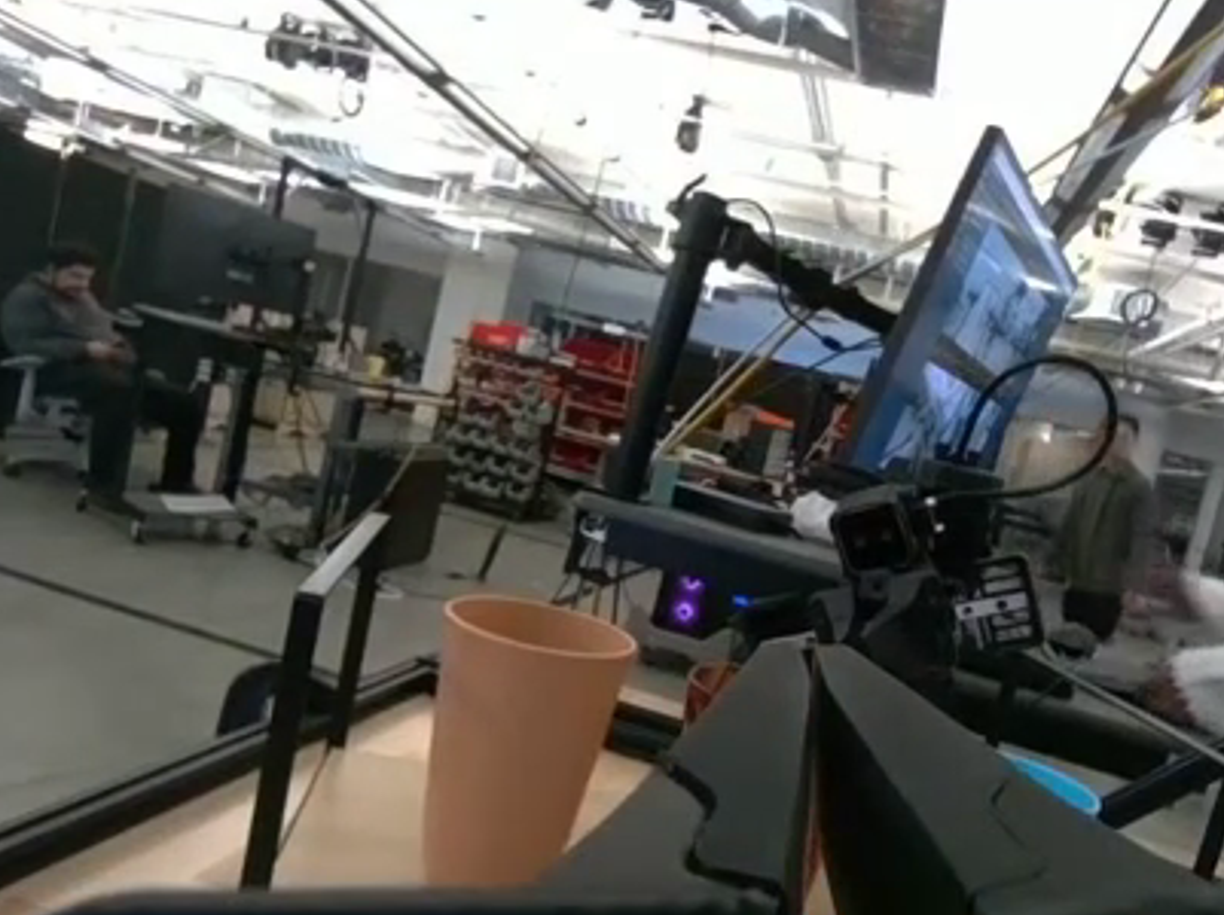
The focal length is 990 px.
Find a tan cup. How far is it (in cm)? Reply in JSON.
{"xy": [538, 657], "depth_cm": 41.0}
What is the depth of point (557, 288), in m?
4.916
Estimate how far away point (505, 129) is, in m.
4.614
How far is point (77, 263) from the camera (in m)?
4.178
